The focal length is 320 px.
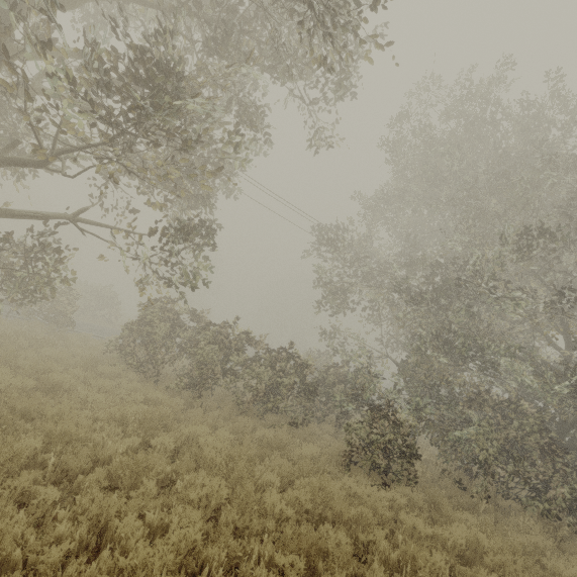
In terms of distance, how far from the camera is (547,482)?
8889 millimetres

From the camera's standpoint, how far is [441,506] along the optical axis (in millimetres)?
7329

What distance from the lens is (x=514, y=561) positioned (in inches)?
238

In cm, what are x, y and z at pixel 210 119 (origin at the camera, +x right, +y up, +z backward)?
(-143, 313, -609)

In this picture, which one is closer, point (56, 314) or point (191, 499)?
point (191, 499)

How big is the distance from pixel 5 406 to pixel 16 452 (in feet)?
6.85

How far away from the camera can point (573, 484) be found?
9.01 m

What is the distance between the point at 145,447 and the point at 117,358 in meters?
7.30

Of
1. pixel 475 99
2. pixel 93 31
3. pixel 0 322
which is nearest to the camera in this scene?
pixel 93 31

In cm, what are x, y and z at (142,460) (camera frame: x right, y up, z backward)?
(-241, -286, -542)

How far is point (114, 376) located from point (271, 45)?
11.2 metres

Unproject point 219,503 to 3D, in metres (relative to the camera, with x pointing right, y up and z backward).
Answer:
(-1.15, -3.64, -5.46)

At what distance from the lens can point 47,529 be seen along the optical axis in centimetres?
411

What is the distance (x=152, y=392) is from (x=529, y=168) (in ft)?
50.6

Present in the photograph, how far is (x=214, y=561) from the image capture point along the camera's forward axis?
396 centimetres

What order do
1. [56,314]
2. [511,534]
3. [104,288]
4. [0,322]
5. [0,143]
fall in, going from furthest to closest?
1. [104,288]
2. [56,314]
3. [0,322]
4. [0,143]
5. [511,534]

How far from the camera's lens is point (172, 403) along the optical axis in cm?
919

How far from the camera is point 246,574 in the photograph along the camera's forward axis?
165 inches

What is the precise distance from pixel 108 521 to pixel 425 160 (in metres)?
16.4

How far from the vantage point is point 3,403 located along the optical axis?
6.60 meters

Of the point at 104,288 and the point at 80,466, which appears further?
the point at 104,288

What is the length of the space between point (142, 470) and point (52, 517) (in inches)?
68.5

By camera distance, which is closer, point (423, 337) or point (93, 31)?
point (93, 31)
